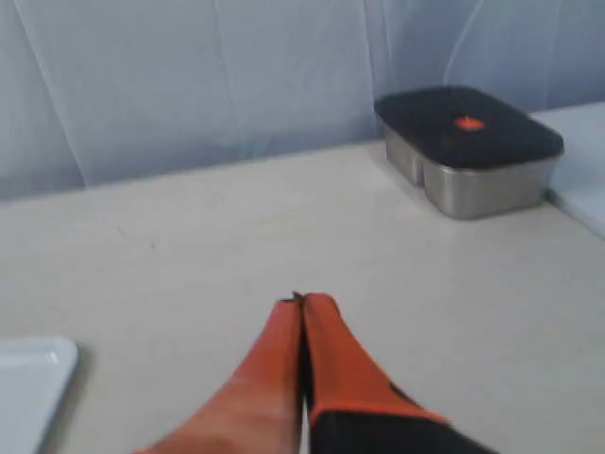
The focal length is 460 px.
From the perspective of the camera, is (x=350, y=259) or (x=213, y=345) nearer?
(x=213, y=345)

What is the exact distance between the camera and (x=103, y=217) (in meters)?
0.597

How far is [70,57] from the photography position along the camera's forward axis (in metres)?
0.627

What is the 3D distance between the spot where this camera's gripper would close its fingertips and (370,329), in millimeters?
287

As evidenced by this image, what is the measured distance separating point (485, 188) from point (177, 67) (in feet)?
1.440

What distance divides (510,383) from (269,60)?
513mm

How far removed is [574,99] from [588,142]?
188 millimetres

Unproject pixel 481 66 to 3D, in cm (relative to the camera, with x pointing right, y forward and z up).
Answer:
(28.1, 73.3, 21.8)

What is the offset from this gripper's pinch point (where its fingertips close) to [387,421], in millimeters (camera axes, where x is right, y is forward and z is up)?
(10, -54, 3)

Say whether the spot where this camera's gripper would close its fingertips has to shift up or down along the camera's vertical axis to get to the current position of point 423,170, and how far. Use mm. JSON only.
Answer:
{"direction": "up", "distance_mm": 76}

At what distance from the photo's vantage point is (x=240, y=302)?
0.435m

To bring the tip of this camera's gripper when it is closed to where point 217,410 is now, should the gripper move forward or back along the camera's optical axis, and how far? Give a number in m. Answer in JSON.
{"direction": "back", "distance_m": 0.049}

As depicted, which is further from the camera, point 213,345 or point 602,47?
point 602,47

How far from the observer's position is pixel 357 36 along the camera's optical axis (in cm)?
67.5

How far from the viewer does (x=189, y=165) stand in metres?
0.734

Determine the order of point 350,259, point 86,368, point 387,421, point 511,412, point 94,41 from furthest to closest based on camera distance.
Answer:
point 94,41 > point 350,259 > point 86,368 > point 511,412 > point 387,421

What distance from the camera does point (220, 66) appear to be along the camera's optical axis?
0.665m

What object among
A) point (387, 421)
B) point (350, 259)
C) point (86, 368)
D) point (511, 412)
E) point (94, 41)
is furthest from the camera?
point (94, 41)

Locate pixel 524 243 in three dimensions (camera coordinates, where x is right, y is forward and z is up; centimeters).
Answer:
(22.5, 47.4, -3.7)

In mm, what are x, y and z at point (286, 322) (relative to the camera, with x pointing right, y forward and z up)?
(-3, 101, -25)

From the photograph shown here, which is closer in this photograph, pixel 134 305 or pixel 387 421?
pixel 387 421

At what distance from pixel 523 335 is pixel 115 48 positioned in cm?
58.8

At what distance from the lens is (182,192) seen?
0.637 meters

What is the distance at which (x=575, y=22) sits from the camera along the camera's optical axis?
72.1cm

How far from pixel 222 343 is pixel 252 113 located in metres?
0.406

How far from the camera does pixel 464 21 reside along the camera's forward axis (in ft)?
2.265

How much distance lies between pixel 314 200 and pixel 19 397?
0.360 metres
